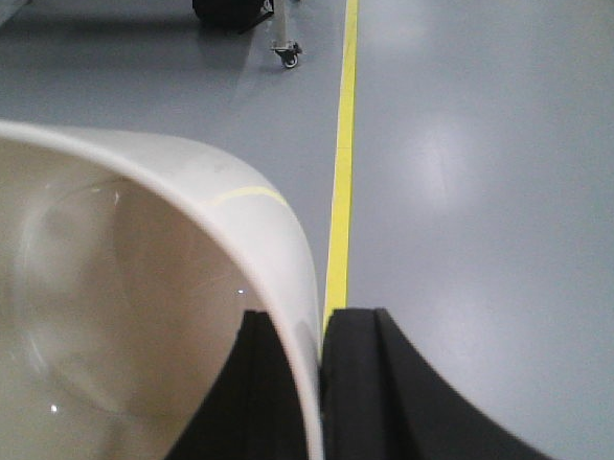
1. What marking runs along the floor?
A straight stripe runs along the floor.
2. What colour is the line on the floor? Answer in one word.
Yellow
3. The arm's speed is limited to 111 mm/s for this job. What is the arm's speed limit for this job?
The arm's speed limit is 111 mm/s.
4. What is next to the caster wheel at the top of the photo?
a black object, to its left
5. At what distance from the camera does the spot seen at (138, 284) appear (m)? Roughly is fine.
0.2 m
